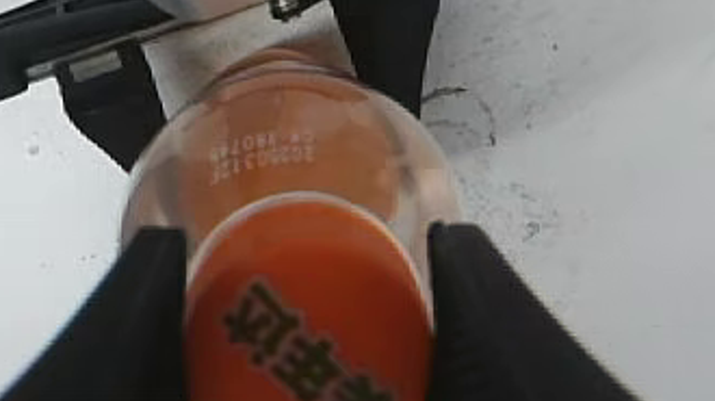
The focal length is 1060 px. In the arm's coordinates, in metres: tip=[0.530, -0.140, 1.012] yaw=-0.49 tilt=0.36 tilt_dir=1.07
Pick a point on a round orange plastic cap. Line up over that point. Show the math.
Round orange plastic cap: at (310, 350)
Going straight down, the gripper lands at: (310, 316)
Offset right in the image ≈ 0.000 m
Offset up in the image ≈ -0.001 m
Image right, in the arm's axes = (cos(yaw), sin(yaw)) = (cos(-0.49), sin(-0.49)) = (0.882, -0.471)
Image up, in the arm's axes = (-sin(yaw), cos(yaw)) = (0.471, 0.882)
Move = offset right × image right + offset up × image up = 0.000 × (0.882, -0.471) + (-0.001) × (0.471, 0.882) = (0.000, -0.001) m
New position = tip + move = (0.530, -0.140) + (0.000, -0.001) = (0.530, -0.141) m
Distance to move = √(0.000² + (-0.001)²) = 0.001 m
Lined up to begin with (within 0.02 m)? 0.001 < 0.02, so yes
